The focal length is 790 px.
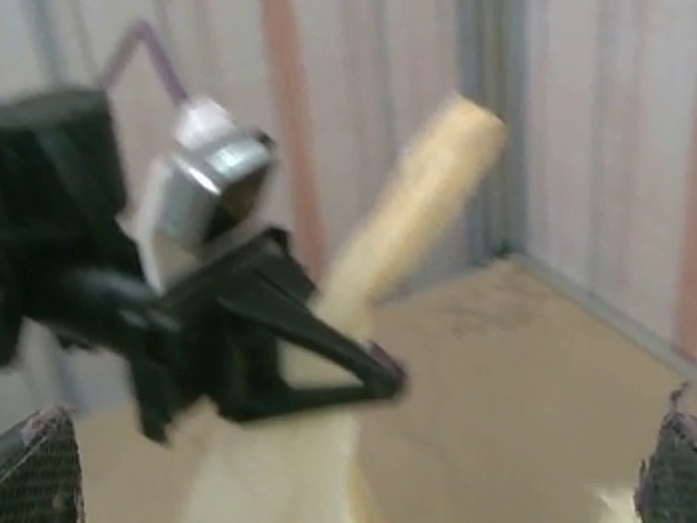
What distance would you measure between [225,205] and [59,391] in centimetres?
63.2

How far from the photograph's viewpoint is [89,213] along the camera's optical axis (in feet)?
1.19

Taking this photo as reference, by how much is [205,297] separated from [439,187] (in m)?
0.11

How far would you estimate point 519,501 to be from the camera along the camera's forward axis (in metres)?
0.65

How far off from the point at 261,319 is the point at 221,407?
5.1 cm

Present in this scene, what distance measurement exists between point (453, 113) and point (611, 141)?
0.58 metres

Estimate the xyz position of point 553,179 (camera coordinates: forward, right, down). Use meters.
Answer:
(0.915, 0.240, -0.097)

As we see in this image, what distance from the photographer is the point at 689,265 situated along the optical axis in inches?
30.07

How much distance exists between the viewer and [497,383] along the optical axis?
0.78 m

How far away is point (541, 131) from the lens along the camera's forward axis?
0.91 meters

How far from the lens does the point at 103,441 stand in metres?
0.77

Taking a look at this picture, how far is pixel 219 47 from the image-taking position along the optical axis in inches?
30.79

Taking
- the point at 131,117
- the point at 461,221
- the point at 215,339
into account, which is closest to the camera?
the point at 215,339

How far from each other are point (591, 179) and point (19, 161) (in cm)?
65.4

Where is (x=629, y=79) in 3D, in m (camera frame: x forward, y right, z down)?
(0.755, 0.276, -0.178)

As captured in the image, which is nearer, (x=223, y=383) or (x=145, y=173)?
(x=223, y=383)

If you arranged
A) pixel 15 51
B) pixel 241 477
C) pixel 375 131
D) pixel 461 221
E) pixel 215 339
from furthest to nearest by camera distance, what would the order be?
1. pixel 461 221
2. pixel 375 131
3. pixel 15 51
4. pixel 241 477
5. pixel 215 339

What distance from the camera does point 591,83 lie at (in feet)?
2.64

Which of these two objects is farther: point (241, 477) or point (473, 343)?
point (473, 343)

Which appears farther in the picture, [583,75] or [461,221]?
[461,221]

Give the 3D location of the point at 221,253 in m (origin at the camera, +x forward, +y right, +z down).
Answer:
(0.353, -0.056, -0.004)

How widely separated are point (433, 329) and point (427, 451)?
185 millimetres

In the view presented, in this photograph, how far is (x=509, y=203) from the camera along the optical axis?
99.7cm
